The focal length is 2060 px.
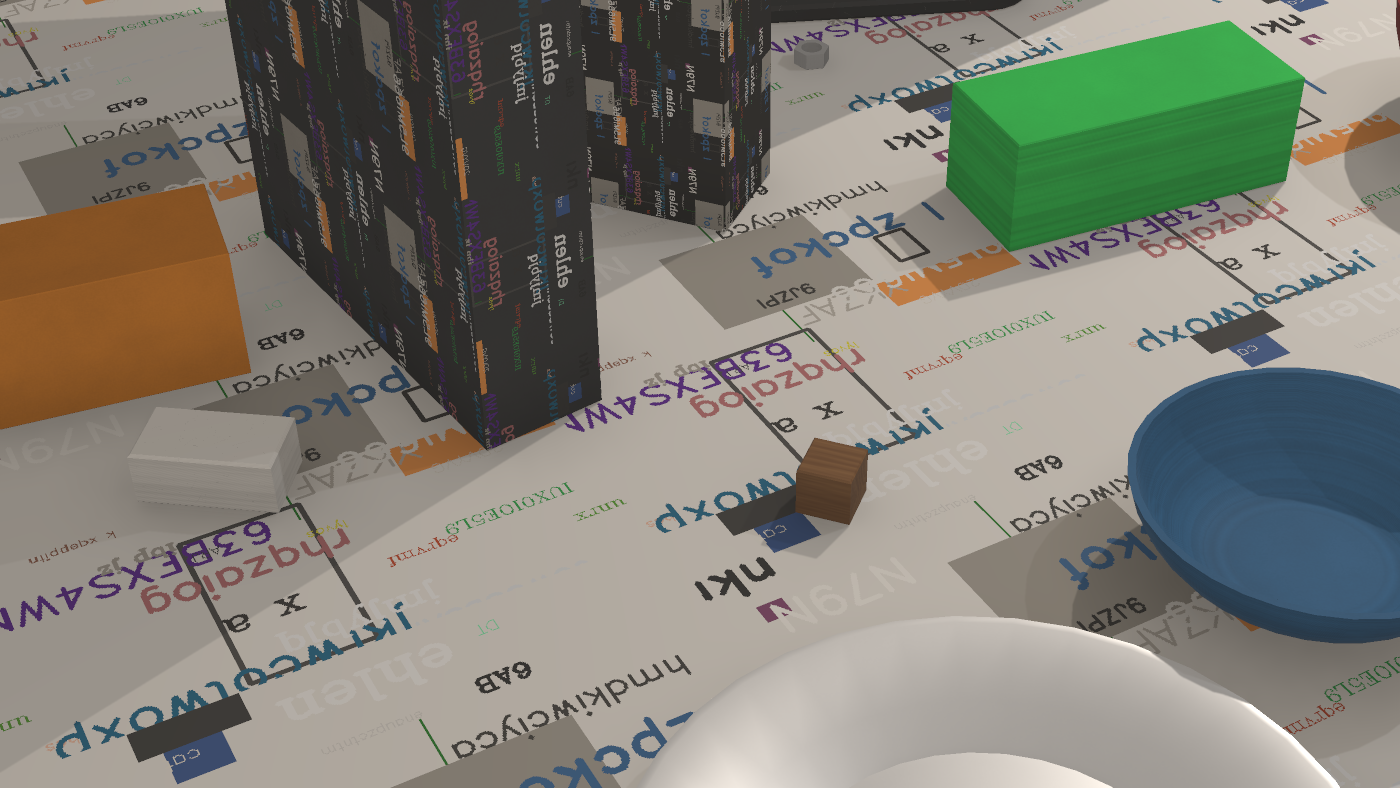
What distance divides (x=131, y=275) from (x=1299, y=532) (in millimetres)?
462

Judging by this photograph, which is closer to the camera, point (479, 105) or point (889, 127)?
point (479, 105)

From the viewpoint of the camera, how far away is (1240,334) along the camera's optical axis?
2.866ft

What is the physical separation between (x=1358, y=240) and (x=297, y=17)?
47.7 cm

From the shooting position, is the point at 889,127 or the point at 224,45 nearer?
the point at 889,127

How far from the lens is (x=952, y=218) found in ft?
3.108

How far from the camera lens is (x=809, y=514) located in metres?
0.785

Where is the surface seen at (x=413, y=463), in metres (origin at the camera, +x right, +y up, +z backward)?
(-0.113, -0.027, -0.814)

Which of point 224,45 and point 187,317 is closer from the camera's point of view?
point 187,317

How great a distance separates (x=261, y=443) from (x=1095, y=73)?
41.4 cm

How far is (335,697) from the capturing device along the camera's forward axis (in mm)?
715

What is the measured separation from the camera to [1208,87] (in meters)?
0.927

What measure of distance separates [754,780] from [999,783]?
0.081m

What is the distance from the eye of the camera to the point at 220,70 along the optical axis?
106.8cm

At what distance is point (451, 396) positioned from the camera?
2.718ft

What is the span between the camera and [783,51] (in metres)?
1.075

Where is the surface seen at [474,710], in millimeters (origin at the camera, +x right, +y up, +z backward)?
(-78, -109, -709)
